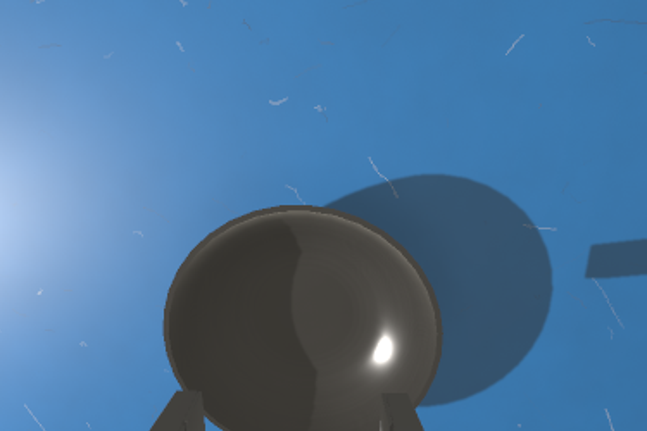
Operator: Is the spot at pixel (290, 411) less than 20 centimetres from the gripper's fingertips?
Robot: Yes
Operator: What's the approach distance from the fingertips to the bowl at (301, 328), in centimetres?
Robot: ~11 centimetres
